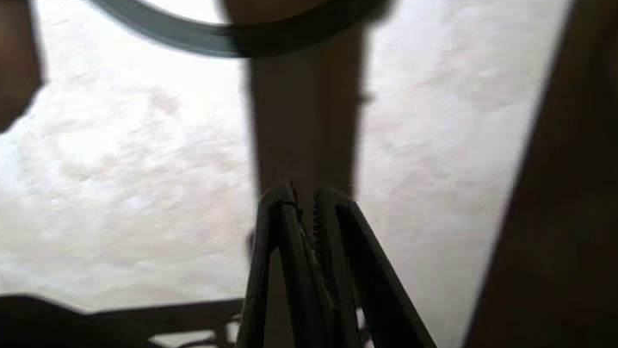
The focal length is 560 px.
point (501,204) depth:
53.5cm
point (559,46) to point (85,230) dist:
40.6cm
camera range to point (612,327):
70.8cm
